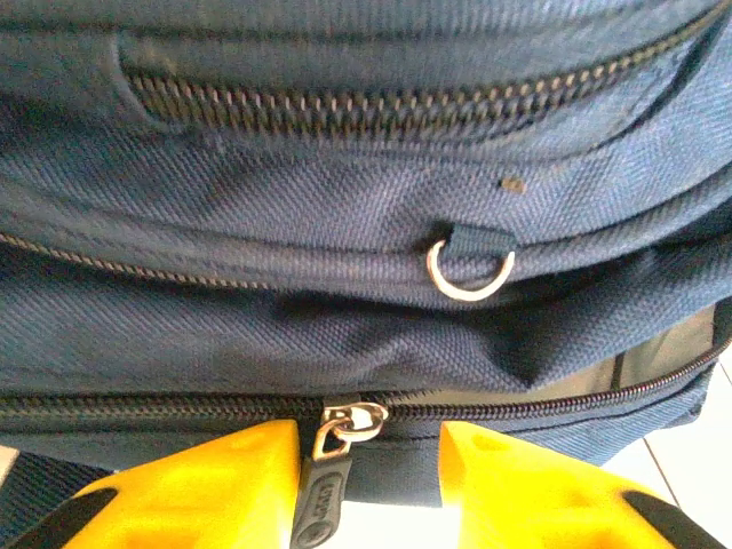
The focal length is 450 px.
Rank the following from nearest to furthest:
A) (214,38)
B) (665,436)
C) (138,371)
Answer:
(214,38), (138,371), (665,436)

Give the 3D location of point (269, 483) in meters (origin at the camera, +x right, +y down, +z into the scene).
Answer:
(-0.015, 0.033, 0.071)

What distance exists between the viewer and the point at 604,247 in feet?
0.271

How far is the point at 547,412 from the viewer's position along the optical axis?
10.9cm

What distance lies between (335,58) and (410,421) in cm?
7.7

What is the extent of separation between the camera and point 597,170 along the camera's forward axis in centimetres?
7.4

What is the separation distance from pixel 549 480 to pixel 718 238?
0.199ft

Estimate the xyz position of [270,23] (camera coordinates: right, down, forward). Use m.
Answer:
(-0.012, -0.034, 0.060)

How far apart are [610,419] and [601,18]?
0.328 feet

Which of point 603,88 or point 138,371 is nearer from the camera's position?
point 603,88

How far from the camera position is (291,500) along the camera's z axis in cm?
8.8

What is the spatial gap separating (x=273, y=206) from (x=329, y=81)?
0.021 meters

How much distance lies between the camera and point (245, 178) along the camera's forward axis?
7.2 cm

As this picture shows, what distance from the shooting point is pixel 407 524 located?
0.168 meters

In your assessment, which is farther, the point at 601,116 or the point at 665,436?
the point at 665,436

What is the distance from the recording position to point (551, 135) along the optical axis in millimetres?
70

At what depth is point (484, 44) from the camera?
0.062m

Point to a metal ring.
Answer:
(470,265)
